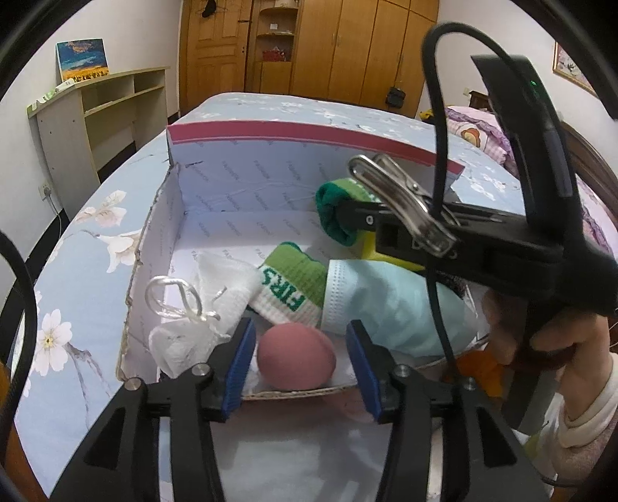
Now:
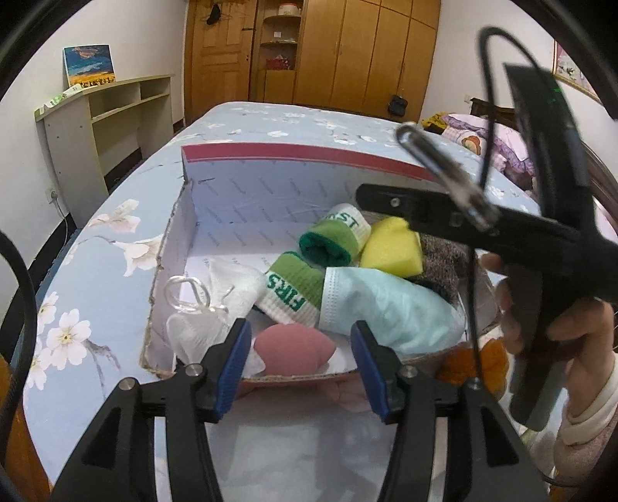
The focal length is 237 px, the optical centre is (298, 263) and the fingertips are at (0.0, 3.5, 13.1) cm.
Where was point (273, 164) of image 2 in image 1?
[269, 145]
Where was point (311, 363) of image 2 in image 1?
[314, 374]
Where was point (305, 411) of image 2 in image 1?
[308, 422]
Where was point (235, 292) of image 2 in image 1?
[227, 294]
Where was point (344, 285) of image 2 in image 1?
[350, 281]
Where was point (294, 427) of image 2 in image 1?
[297, 439]
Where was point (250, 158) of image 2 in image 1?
[243, 138]
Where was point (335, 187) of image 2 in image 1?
[337, 172]
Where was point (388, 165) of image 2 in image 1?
[395, 148]
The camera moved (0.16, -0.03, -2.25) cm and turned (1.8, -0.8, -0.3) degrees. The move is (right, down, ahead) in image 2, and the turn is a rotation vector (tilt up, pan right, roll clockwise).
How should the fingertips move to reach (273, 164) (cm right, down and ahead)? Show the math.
Same point in image 1: (269, 145)
Lens distortion: too large to triangulate
Depth ≈ 19.2 cm
Right of the camera ≈ -2.2 cm
Down from the camera ≈ -8.6 cm
Offset = (right, down, depth) - fingertips = (-2.2, -8.6, 19.2) - (0.0, 3.5, 13.1) = (-2.2, -12.1, 6.1) cm
Would closing now pinch that exact spot? no
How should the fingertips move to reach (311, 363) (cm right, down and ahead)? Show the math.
Same point in image 1: (314, 374)
Lens distortion: small
Without the rotation = (314, 374) rotated by (-1.8, 0.8, 0.3) degrees = (317, 383)
Shift in y = 383 - 363 = 20 px
Pixels from centre = 383 - 263 = 120 px
Depth = (focal length × move down - pixels from centre × move ahead) / shift = (237 × (-0.03) - 120 × (-2.25)) / 20 = (-7.11 - (-270)) / 20 = 262.89 / 20 = 13.1 cm
Right of the camera ≈ 0.7 cm
Down from the camera ≈ 6.0 cm
Offset = (right, down, depth) - fingertips = (0.7, 6.0, 13.1) - (0.0, 3.5, 13.1) = (0.7, 2.5, 0.0) cm
Would closing now pinch that exact spot? no
